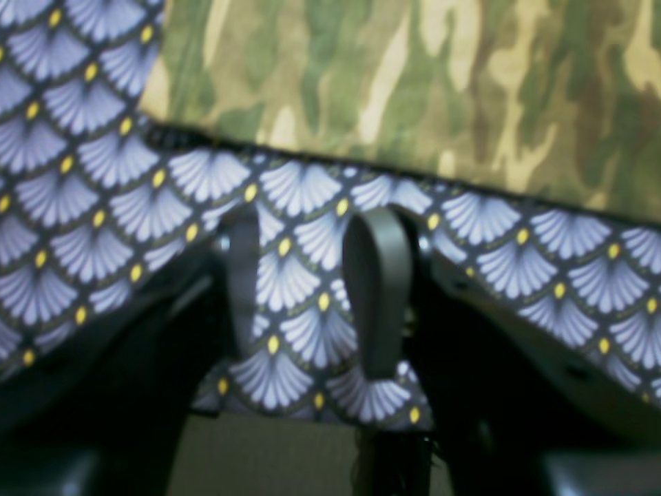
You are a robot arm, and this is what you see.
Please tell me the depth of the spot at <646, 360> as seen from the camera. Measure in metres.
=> 0.162 m.
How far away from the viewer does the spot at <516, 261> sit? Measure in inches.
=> 6.4 in.
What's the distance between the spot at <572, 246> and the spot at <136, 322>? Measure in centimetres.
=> 16.9 cm.
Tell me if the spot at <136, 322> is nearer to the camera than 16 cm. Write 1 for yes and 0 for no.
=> 1
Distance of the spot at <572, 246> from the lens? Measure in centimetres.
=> 16.4 cm.
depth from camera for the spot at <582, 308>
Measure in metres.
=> 0.162 m.
